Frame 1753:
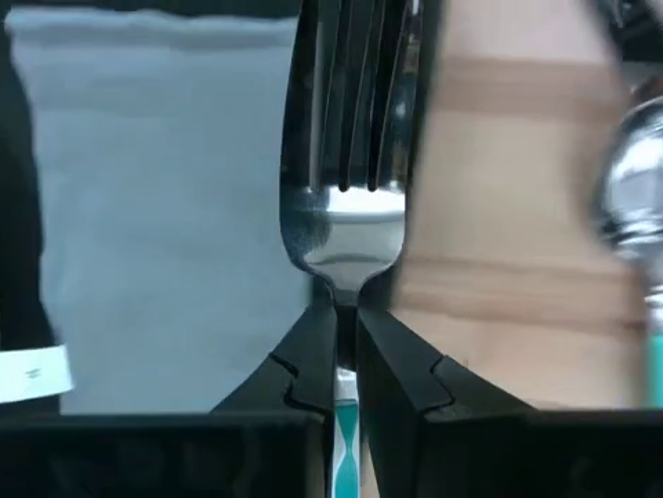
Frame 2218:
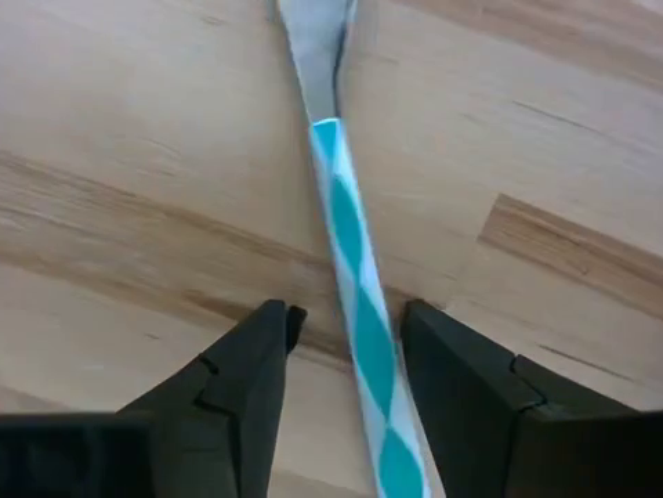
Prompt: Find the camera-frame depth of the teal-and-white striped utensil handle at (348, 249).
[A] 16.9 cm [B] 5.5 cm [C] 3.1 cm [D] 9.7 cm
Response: [D] 9.7 cm

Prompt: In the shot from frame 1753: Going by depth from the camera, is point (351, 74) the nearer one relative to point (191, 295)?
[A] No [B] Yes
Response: [B] Yes

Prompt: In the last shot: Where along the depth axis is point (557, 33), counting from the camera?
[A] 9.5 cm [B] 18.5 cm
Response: [A] 9.5 cm

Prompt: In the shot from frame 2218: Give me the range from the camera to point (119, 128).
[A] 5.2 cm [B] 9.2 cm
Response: [B] 9.2 cm

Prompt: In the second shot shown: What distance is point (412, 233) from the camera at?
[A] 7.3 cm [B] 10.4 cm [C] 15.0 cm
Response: [B] 10.4 cm

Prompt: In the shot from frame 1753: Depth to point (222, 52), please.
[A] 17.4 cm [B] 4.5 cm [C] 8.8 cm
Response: [A] 17.4 cm

